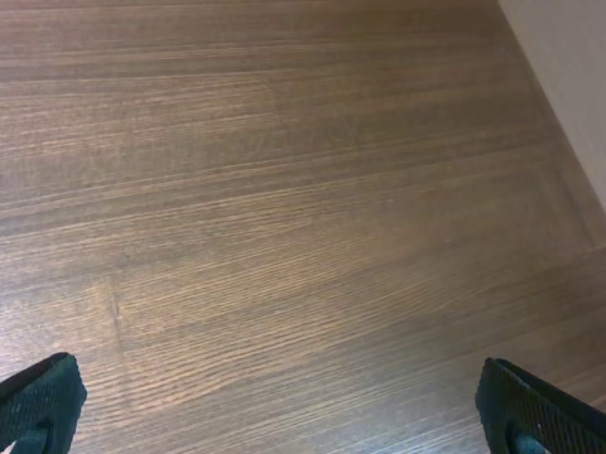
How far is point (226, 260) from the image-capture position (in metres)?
0.32

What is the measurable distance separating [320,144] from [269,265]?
122 mm

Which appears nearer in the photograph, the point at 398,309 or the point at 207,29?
the point at 398,309

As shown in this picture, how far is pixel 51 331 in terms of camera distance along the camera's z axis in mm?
269

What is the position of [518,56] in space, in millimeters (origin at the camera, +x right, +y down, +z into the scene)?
(247, -197, 481)

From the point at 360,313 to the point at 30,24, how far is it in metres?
0.36

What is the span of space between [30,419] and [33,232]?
256 millimetres

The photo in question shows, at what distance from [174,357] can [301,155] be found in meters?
0.20

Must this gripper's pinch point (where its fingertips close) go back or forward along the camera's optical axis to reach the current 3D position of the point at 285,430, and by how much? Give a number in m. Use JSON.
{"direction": "forward", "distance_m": 0.201}

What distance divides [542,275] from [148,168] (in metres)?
0.37

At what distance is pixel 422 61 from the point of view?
17.20 inches

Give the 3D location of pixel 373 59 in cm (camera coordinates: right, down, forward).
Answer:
(7.0, -17.0, 41.8)

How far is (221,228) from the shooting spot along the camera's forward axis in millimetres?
324

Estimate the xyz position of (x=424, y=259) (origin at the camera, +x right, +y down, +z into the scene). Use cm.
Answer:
(10.7, 2.8, 36.9)

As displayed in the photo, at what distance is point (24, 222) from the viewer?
0.929ft

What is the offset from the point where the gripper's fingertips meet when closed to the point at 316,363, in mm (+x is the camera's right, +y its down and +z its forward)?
(16, 71, 221)

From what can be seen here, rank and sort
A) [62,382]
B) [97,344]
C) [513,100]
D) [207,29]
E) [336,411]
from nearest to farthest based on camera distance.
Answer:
[62,382], [97,344], [336,411], [207,29], [513,100]

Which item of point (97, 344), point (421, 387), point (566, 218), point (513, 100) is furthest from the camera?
point (513, 100)

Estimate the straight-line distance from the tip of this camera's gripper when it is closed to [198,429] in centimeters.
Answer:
22.3

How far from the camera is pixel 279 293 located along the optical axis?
0.32 metres

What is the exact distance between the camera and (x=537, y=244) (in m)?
0.41

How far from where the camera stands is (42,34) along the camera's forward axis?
0.33 m

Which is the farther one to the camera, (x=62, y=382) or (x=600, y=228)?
(x=600, y=228)

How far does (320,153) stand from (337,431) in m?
0.23

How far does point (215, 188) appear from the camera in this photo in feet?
1.09

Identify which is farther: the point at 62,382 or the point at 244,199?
the point at 244,199

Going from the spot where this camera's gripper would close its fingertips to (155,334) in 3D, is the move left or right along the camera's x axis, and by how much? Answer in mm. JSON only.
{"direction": "left", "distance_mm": 100}
